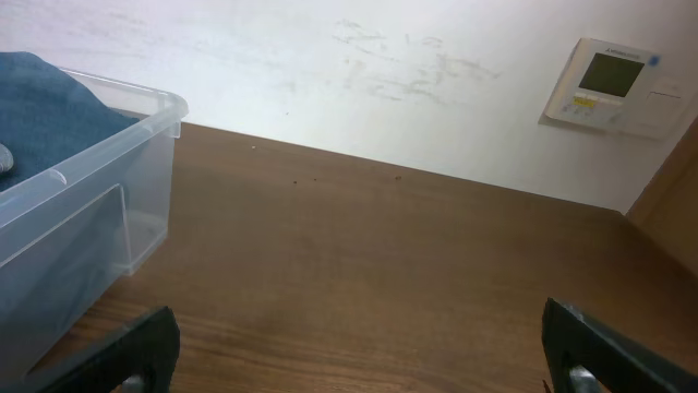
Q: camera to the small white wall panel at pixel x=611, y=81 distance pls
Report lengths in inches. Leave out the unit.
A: 22.2
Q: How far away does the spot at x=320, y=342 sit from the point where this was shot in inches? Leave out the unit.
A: 11.5
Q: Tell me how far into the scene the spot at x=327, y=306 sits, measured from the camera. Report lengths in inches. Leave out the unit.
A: 12.8
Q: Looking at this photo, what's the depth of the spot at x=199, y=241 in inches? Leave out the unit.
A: 14.3
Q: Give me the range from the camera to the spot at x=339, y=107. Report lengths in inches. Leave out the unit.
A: 23.5
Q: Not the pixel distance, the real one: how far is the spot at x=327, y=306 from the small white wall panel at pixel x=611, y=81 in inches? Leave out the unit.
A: 22.7
